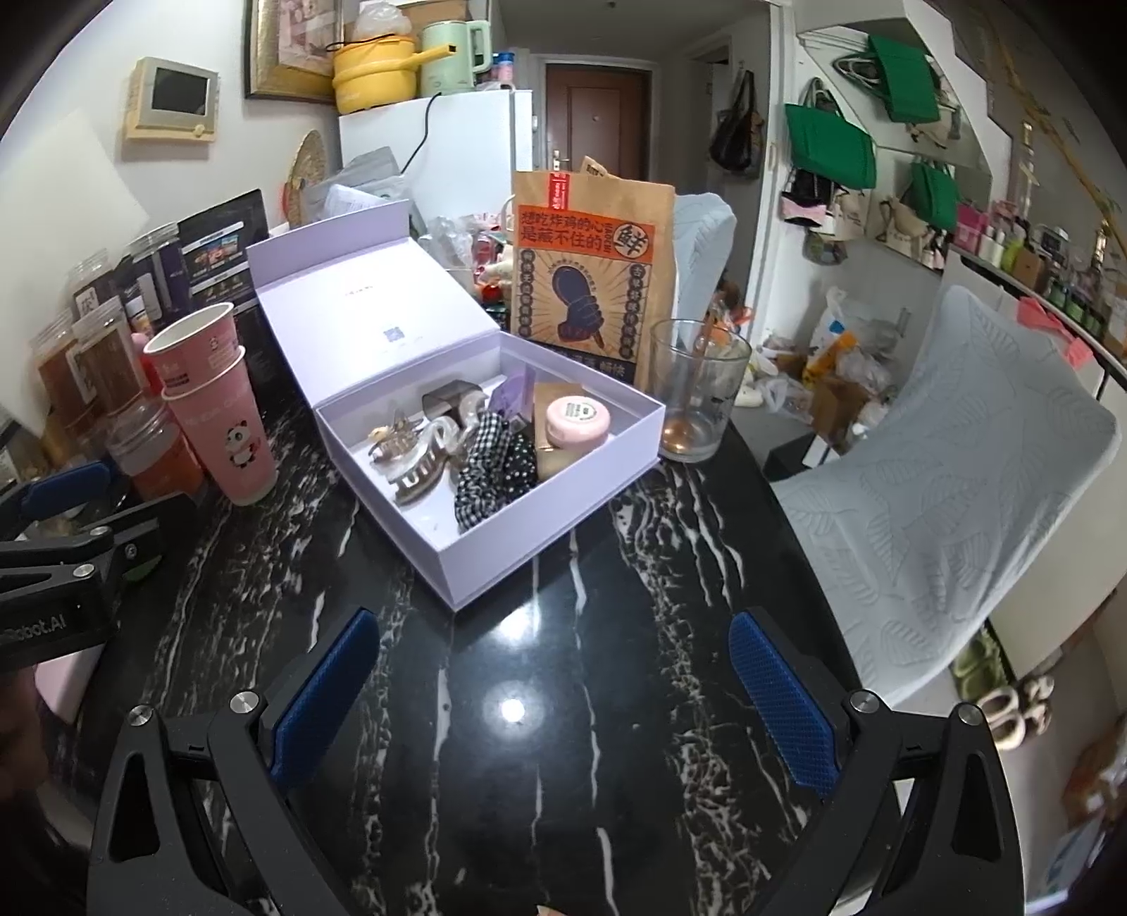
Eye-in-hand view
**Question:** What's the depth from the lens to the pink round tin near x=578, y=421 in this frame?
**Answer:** 318 mm

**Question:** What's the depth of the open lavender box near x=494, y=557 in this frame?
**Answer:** 275 mm

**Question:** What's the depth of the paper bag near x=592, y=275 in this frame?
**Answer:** 385 mm

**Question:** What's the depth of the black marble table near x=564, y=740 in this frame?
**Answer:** 209 mm

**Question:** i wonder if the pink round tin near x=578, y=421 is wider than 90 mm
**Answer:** no

